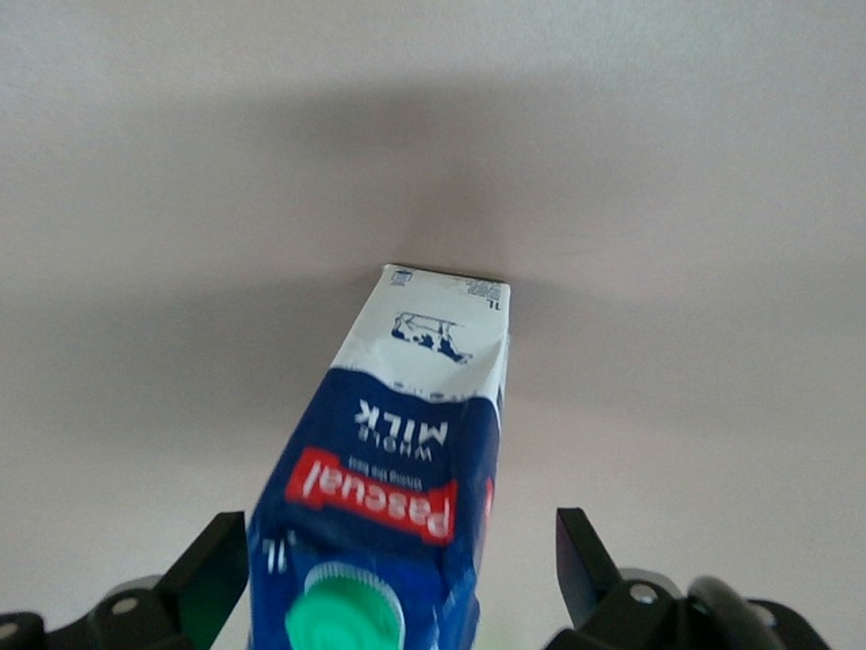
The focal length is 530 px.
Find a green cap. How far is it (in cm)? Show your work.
Pixel: (344, 612)
Opposite edges: (288, 612), (398, 612)
Span in the image = 398 - 288 = 110 px
Real span ≈ 3.1 cm
Distance = focal length · real span / span in the image = 530 · 3.1 / 110 = 14.9 cm
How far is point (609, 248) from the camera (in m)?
0.293
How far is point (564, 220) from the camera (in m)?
0.288
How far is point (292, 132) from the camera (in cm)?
28.2
